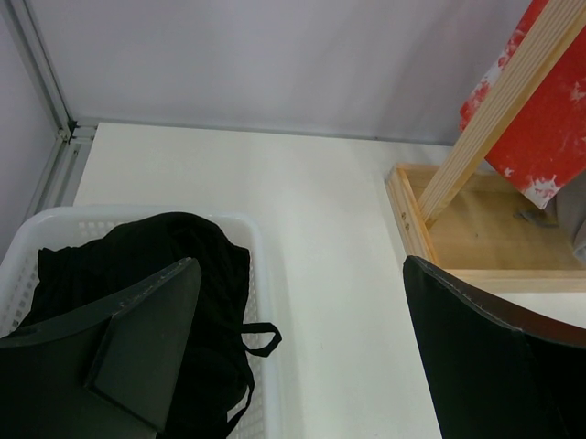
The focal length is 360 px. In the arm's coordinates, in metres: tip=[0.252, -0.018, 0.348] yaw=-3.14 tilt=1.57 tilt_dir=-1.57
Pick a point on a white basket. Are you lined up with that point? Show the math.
White basket: at (59, 228)
Spot straight below the gripper: (254, 406)
Offset right in the picture ~ -0.240 m
Offset up in the picture ~ 0.170 m
Picture right, in the arm's axes = (cos(yaw), sin(yaw)) = (cos(-3.14), sin(-3.14)) = (-1.000, -0.002)
Picture up, in the arm's axes = (-sin(yaw), cos(yaw)) = (0.002, -1.000)
Move = offset right * picture right + offset up * picture up = -0.240 * (-1.000, -0.002) + 0.170 * (0.002, -1.000) = (0.240, -0.170) m
Goal = tip + move = (0.252, -0.018) + (0.240, -0.170) = (0.492, -0.188) m
Length of the move = sqrt(0.240**2 + (-0.170)**2) = 0.294 m
Lined up (within 0.02 m)? 0.294 >= 0.02, so no
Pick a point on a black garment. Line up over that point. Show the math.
Black garment: at (76, 276)
Spot straight below the gripper: (254, 406)
Offset right in the picture ~ -0.191 m
Offset up in the picture ~ 0.102 m
Picture right, in the arm's axes = (cos(yaw), sin(yaw)) = (cos(-3.14), sin(-3.14)) = (-1.000, -0.002)
Picture up, in the arm's axes = (-sin(yaw), cos(yaw)) = (0.002, -1.000)
Move = offset right * picture right + offset up * picture up = -0.191 * (-1.000, -0.002) + 0.102 * (0.002, -1.000) = (0.191, -0.102) m
Goal = tip + move = (0.252, -0.018) + (0.191, -0.102) = (0.443, -0.120) m
Length of the move = sqrt(0.191**2 + (-0.102)**2) = 0.217 m
Lined up to begin with (within 0.02 m)? 0.217 >= 0.02, so no
